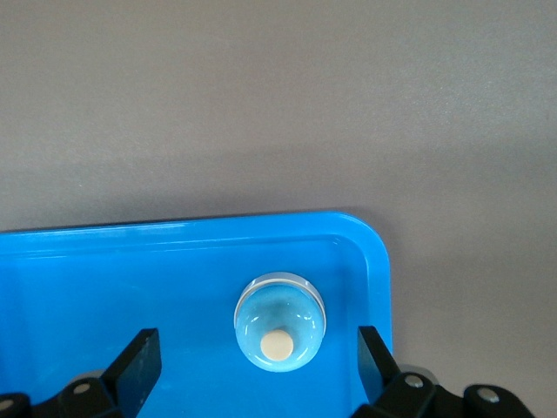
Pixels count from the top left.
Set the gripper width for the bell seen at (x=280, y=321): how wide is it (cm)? About 6.0 cm, judging by the image.
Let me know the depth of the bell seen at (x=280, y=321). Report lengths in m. 0.206 m or so.
